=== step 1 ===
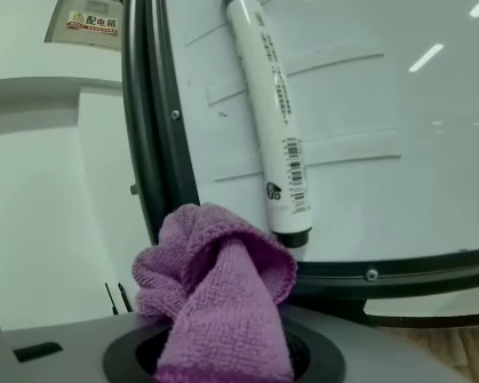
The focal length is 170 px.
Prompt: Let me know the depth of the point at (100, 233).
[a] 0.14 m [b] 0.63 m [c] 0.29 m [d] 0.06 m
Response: [b]

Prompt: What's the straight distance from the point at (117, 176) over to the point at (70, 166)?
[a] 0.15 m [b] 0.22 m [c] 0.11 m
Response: [b]

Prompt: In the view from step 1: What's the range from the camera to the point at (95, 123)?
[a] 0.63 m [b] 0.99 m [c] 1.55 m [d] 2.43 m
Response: [a]

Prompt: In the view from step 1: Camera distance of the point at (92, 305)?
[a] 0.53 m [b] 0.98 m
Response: [a]

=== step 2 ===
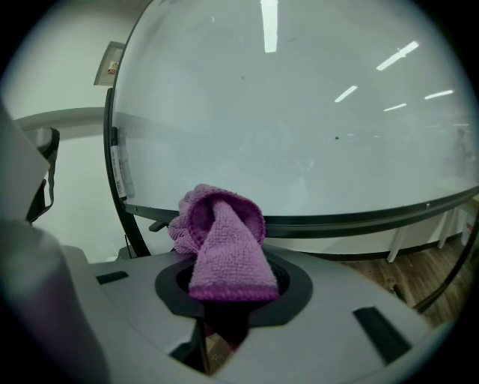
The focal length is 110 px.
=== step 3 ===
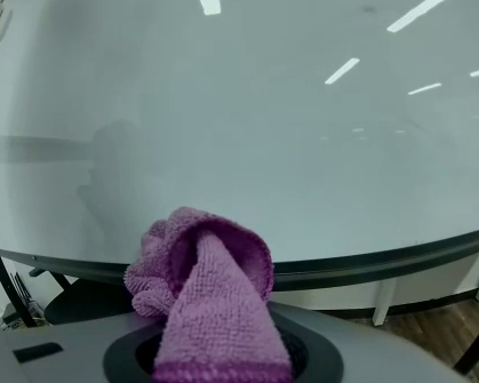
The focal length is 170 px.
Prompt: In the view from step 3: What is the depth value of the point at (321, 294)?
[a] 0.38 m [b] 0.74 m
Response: [b]

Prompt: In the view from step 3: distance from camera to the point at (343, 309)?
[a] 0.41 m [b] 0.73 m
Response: [b]

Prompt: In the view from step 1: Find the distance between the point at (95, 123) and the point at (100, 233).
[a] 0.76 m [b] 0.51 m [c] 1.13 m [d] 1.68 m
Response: [b]

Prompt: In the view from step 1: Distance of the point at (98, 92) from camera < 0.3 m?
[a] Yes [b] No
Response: [b]

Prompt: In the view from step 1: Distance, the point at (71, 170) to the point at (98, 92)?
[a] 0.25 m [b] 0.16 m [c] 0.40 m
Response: [c]

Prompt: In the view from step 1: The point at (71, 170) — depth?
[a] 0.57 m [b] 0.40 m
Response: [a]

